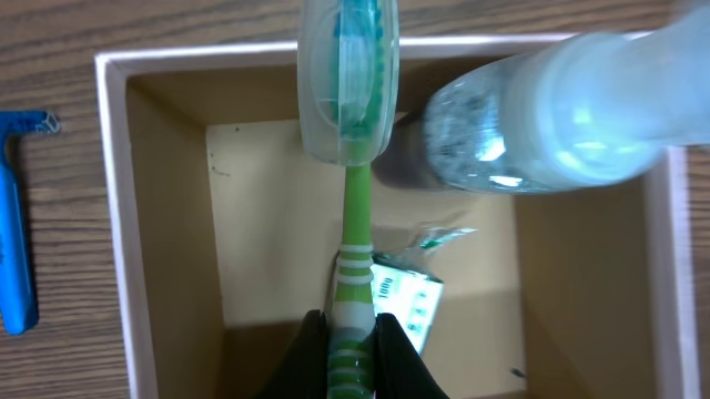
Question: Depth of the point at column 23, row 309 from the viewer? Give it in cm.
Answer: Roughly 18.2 cm.

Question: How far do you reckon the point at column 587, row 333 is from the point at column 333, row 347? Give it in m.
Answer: approx 0.148 m

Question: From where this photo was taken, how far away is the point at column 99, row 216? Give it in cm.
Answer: Depth: 19.4 cm.

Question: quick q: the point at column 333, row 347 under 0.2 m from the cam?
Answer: yep

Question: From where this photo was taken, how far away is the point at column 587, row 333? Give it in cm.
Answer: That's 16.9 cm.

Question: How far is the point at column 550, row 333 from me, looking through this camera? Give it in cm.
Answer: 19.8 cm from the camera.

